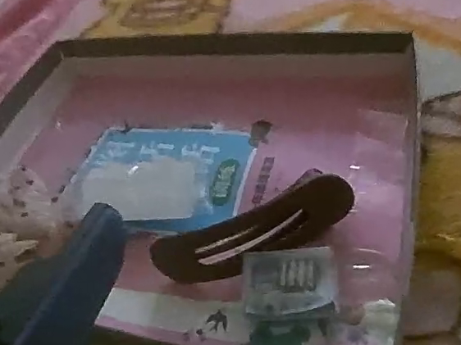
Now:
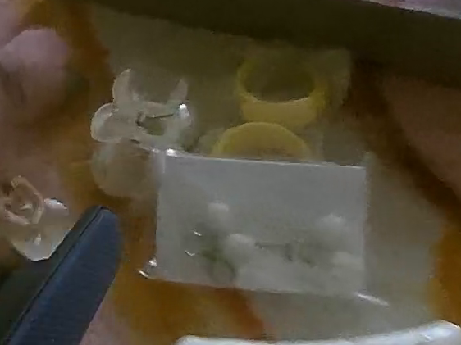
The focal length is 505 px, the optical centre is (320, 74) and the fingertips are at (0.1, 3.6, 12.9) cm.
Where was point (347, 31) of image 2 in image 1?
out of view
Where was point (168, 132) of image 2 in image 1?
out of view
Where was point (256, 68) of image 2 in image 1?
out of view
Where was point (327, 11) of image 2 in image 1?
[128, 339]
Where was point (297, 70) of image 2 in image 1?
out of view
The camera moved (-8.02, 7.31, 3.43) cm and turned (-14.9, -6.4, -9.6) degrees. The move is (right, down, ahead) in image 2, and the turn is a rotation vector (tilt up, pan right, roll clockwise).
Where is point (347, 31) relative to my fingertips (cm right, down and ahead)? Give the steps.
Match in image 1: out of view, so can't triangulate
Depth ≈ 19.1 cm
Right of the camera = (x − centre x) × depth / focal length = (347 − 320) × 19.1 / 505 = 1.0 cm
Down from the camera = (y − centre y) × depth / focal length = (31 − 74) × 19.1 / 505 = -1.6 cm
Offset = (right, down, depth) − fingertips = (1.0, -1.6, 19.1) − (0.1, 3.6, 12.9) = (0.9, -5.2, 6.2) cm
Between the fingers? no
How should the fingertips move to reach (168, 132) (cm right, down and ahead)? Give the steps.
Match in image 1: out of view, so can't triangulate
Depth ≈ 16.4 cm
Right of the camera ≈ -5.1 cm
Down from the camera ≈ 2.0 cm
Offset = (right, down, depth) − fingertips = (-5.1, 2.0, 16.4) − (0.1, 3.6, 12.9) = (-5.2, -1.6, 3.5) cm
Between the fingers? no
